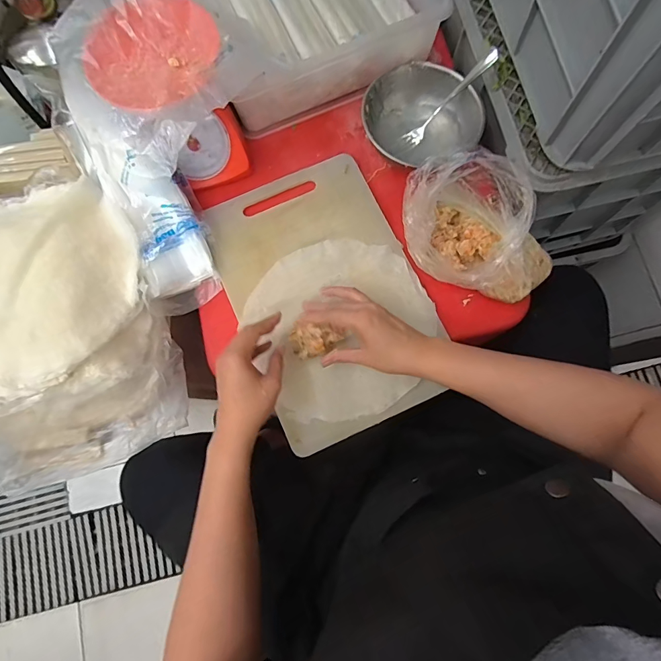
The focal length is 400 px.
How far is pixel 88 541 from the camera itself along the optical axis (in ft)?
3.566

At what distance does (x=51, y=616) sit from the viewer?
1.044m

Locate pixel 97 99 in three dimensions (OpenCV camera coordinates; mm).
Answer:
(-284, -282, 491)

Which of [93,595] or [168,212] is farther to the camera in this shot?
[93,595]

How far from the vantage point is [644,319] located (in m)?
0.877

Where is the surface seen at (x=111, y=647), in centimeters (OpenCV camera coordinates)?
(-56.1, 81.5, 103.0)

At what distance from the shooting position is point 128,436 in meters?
0.537

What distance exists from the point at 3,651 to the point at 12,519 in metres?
0.320

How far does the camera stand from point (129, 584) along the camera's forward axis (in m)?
1.074

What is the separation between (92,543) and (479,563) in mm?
1178

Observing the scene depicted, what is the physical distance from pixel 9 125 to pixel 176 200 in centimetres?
53.7

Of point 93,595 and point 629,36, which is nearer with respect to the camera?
point 629,36

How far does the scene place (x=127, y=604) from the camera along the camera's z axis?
106.0 cm

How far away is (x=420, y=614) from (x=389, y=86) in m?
0.647

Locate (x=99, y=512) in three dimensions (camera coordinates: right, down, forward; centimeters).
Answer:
(-63.4, 50.0, 110.3)

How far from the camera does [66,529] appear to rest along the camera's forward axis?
3.589 feet

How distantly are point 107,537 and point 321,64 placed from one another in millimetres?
1240

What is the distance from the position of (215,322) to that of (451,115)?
1.602ft

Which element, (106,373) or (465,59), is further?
(465,59)

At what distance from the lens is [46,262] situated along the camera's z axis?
20.09 inches

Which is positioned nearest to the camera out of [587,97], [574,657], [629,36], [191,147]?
[574,657]

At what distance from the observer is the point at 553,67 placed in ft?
1.629

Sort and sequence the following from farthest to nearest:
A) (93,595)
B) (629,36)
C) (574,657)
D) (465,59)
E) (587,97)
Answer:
(93,595) → (465,59) → (587,97) → (629,36) → (574,657)
